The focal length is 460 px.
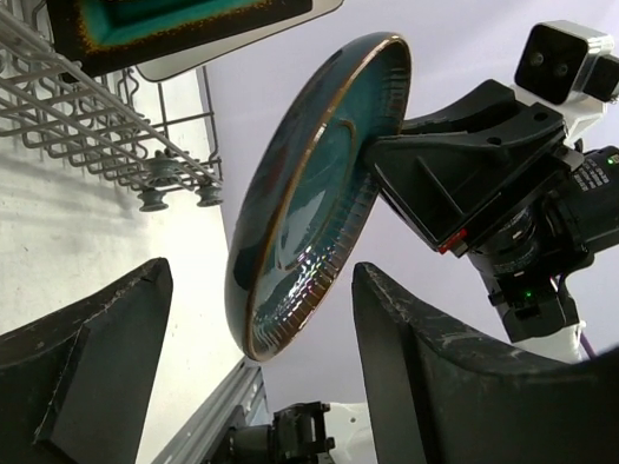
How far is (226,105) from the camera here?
92.7 cm

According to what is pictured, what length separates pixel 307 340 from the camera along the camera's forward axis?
925 mm

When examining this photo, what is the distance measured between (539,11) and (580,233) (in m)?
0.756

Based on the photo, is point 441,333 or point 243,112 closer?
point 441,333

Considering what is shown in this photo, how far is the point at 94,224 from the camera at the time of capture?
1.292ft

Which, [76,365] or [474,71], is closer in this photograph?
[76,365]

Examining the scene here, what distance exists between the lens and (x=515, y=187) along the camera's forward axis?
0.898 ft

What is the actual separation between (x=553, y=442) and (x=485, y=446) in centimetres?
1.4

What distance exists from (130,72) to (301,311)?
42.2cm

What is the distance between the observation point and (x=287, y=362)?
3.049ft

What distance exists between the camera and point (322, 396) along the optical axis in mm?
925

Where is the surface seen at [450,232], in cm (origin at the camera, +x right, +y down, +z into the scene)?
(8.0, 0.0, 27.0)

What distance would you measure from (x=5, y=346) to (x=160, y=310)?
2.48 inches

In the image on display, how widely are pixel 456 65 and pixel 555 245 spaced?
66.3cm

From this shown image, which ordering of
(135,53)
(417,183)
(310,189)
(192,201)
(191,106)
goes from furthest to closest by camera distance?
(191,106)
(192,201)
(135,53)
(417,183)
(310,189)

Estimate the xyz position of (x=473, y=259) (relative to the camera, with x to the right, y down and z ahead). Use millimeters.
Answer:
(124, 21, 361)

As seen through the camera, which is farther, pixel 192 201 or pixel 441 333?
pixel 192 201

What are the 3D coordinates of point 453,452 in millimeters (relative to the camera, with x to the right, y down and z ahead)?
(20, 31, 68)

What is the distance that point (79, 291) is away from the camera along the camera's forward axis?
353mm

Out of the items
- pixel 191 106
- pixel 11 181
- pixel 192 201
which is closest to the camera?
pixel 11 181

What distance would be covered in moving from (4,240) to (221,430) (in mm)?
449

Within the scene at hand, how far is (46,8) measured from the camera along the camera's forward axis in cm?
35.4

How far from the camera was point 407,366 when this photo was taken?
0.087 meters
